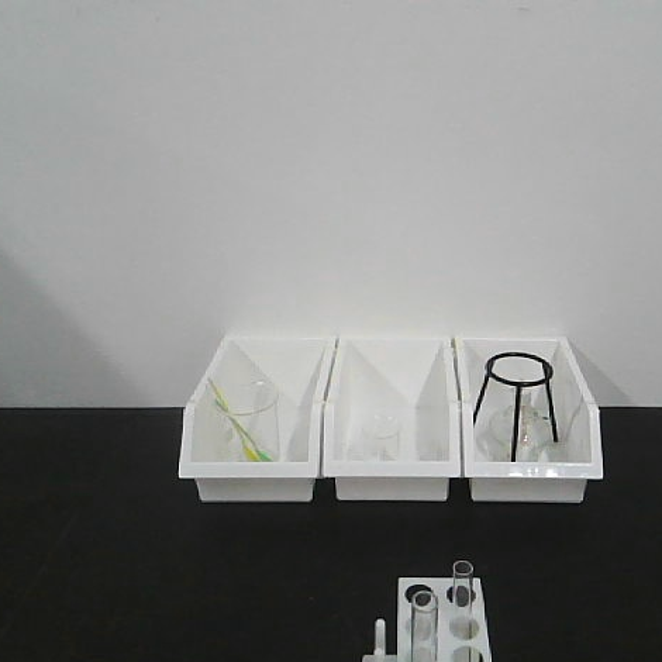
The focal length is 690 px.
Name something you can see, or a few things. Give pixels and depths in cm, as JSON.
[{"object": "clear glass erlenmeyer flask", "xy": [520, 431], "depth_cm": 87.2}, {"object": "black wire tripod stand", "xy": [492, 376], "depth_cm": 95.5}, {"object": "clear glass beaker", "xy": [255, 424], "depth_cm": 93.5}, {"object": "small glass flask", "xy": [381, 442], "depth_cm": 89.7}, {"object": "yellow green stirring stick", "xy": [250, 444], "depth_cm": 86.3}]
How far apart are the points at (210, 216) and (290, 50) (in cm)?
22.8
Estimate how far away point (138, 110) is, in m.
0.84
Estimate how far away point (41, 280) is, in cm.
92.8
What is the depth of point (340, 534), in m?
0.76
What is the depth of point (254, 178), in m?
0.87
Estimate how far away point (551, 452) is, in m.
0.89
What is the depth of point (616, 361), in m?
0.97
